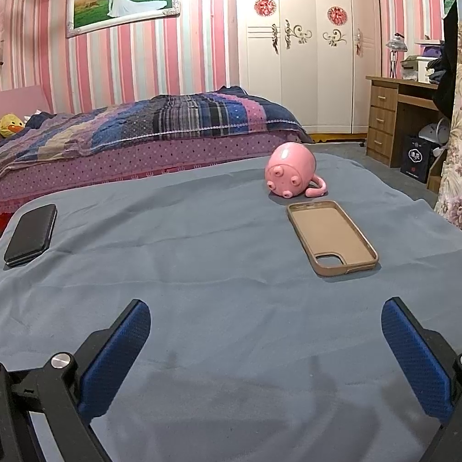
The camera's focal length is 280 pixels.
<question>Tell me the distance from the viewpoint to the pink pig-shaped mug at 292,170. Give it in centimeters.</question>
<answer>42.3</answer>
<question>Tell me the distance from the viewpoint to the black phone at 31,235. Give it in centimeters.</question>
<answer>32.7</answer>
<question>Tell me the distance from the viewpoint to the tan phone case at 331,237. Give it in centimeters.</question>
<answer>33.9</answer>
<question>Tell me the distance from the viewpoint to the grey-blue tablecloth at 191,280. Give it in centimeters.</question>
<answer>27.9</answer>
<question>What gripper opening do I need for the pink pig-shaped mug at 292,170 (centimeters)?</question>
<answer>8.9</answer>
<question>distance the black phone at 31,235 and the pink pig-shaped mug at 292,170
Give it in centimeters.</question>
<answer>42.2</answer>
